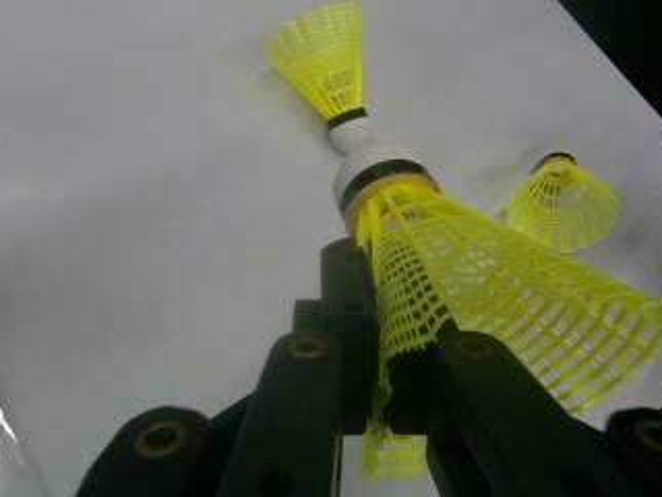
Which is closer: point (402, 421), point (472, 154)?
Point (402, 421).
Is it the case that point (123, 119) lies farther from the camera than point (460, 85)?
No.
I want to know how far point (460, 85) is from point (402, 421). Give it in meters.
About 0.33 m.
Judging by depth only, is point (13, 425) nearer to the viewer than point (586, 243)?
Yes.
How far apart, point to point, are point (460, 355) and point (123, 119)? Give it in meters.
About 0.23 m.
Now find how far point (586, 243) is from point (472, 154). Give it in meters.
About 0.10 m.
